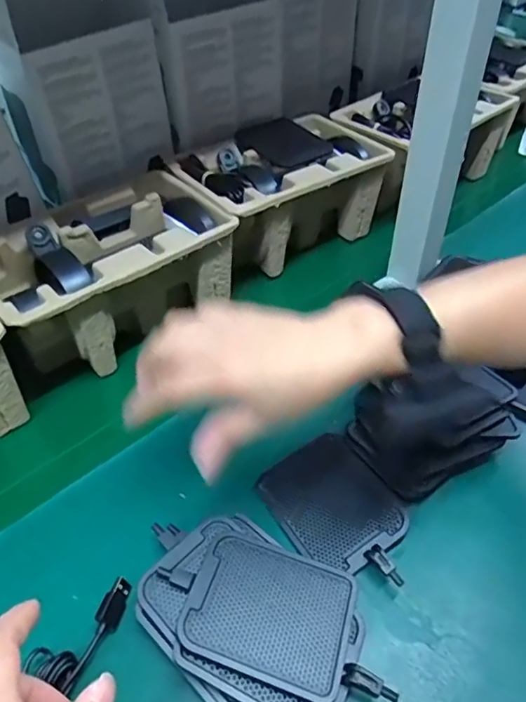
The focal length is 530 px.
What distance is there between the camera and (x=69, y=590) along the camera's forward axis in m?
0.361

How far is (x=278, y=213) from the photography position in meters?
0.554

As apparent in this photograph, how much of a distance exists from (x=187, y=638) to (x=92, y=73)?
0.519m

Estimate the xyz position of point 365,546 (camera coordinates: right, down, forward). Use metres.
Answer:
(0.071, 0.136, 0.371)

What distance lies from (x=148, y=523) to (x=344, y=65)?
2.281ft

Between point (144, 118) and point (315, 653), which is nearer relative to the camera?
point (315, 653)

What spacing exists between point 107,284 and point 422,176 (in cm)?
31.3

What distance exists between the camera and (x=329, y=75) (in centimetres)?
77.1

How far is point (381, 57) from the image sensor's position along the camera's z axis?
78.1cm

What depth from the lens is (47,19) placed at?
26.79 inches

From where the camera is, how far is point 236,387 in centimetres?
31.6

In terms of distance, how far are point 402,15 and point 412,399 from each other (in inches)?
26.68

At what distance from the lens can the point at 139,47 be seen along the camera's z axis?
0.561 m

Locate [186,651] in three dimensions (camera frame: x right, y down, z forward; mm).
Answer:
(-44, 173, 307)

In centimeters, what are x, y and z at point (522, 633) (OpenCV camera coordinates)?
(16.6, 18.0, 34.1)

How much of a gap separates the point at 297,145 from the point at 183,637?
517 mm

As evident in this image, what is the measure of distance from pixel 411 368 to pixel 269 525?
16.1cm

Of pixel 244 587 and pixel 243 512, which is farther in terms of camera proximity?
pixel 243 512

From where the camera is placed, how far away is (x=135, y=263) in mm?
464

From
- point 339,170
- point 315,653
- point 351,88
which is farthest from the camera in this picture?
point 351,88

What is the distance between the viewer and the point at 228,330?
0.339 meters

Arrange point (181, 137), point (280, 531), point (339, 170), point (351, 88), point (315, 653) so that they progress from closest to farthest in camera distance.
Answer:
1. point (315, 653)
2. point (280, 531)
3. point (339, 170)
4. point (181, 137)
5. point (351, 88)

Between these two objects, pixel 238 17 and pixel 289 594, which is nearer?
pixel 289 594
